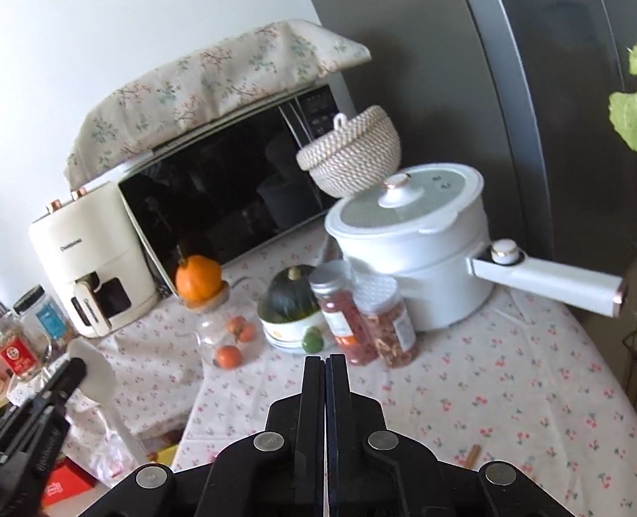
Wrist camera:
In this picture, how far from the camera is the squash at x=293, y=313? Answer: 578mm
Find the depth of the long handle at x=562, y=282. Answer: 354mm
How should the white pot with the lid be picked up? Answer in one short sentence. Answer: Hold it firmly by its long handle, support its weight, and keep it level so the lid stays on.
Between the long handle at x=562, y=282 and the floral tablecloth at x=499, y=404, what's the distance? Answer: 157mm
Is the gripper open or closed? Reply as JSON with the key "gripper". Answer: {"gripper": "closed"}
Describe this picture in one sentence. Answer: A black gripper points toward a kitchen counter covered with a floral cloth, holding a white electric pot, a microwave, a cream air fryer, jars and some squashes.
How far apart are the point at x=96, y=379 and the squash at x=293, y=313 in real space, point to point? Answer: 353mm
